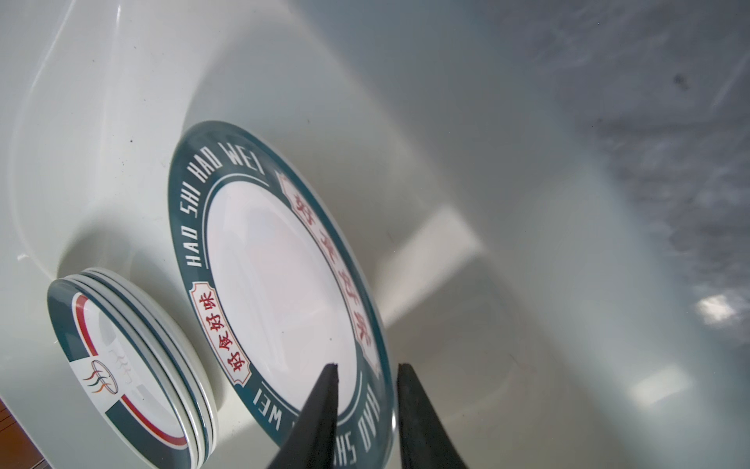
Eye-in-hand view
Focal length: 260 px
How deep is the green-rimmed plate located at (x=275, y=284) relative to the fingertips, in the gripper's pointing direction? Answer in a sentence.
Looking down the gripper's axis, the fingertips are behind the green-rimmed plate located at (x=275, y=284) by 6.2 cm.
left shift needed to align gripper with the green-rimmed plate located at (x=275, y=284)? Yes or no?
yes
